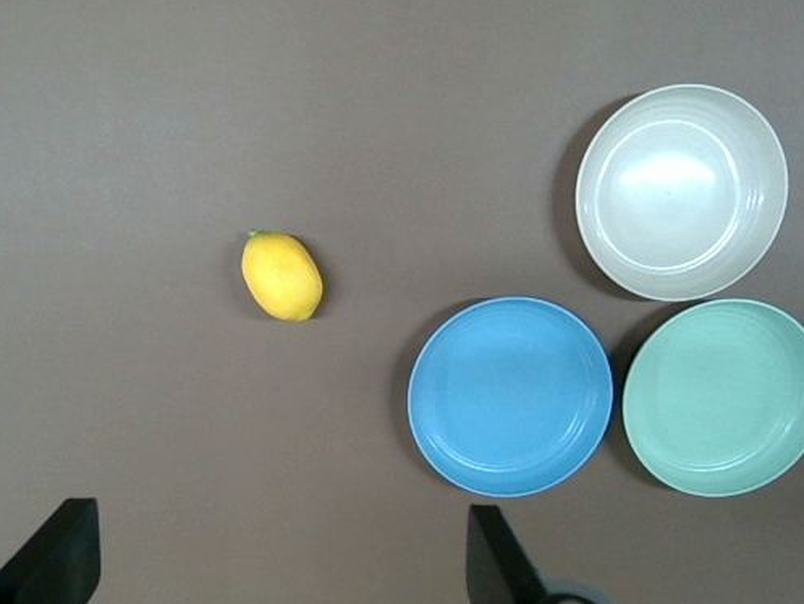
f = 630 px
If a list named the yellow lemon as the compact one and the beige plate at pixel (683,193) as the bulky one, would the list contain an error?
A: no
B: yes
A: no
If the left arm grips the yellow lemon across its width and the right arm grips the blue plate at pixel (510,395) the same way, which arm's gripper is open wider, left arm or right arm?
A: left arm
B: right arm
B: right arm
